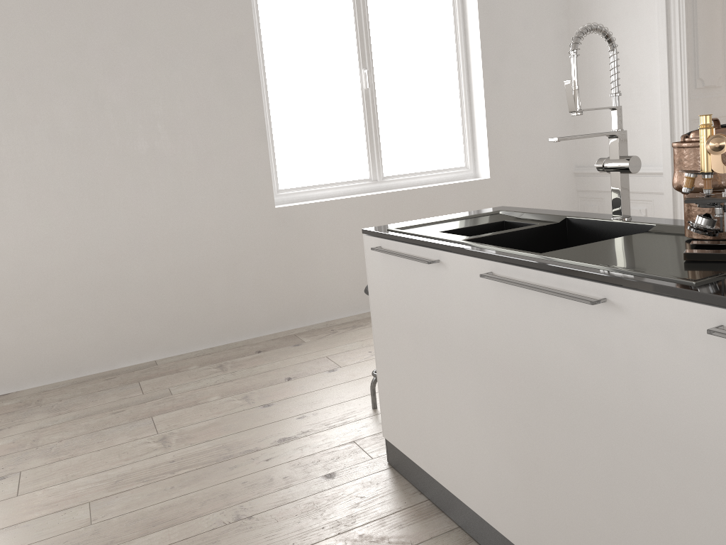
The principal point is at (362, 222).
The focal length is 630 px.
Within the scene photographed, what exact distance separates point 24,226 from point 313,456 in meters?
2.20

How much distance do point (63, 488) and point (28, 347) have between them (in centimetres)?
143

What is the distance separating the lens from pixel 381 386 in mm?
2281

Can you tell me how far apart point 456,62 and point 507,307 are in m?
3.66

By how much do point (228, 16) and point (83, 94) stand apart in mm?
995

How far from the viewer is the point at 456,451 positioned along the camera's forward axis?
6.12ft

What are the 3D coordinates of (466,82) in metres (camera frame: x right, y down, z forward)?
(0.81, -1.09, 4.89)

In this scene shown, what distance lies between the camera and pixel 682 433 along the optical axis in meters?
1.13

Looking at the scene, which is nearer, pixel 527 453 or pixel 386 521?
pixel 527 453

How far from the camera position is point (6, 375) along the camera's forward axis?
3.52m

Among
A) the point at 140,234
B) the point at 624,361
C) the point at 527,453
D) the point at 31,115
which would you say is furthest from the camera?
the point at 140,234

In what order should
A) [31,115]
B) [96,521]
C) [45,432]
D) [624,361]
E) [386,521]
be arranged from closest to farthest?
[624,361] → [386,521] → [96,521] → [45,432] → [31,115]

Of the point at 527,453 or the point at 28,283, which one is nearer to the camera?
the point at 527,453

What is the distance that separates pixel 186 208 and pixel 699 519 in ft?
10.8

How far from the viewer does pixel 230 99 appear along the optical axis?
395 centimetres

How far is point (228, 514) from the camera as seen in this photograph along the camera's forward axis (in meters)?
2.11

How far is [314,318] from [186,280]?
91 cm

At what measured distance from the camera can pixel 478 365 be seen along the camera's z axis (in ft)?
5.55

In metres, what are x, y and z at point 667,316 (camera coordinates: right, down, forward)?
(0.54, 0.17, 1.12)

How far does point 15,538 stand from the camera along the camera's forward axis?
2091mm

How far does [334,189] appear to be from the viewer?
4473 millimetres

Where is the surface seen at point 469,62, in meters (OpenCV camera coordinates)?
(0.83, -1.24, 4.89)

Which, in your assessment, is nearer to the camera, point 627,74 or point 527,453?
point 527,453
